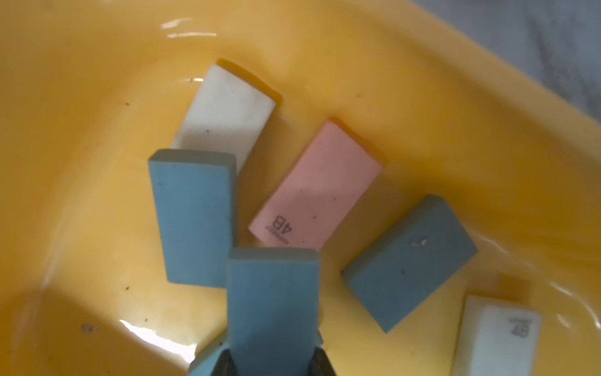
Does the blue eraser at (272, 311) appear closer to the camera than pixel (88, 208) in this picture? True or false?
True.
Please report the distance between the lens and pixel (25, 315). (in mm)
About 103 millimeters.
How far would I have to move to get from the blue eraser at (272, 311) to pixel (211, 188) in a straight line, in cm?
About 3.6 centimeters.
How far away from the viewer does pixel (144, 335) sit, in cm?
About 11.4 centimeters.
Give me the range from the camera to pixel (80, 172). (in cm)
About 10.3 centimeters.
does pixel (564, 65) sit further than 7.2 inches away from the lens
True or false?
False.
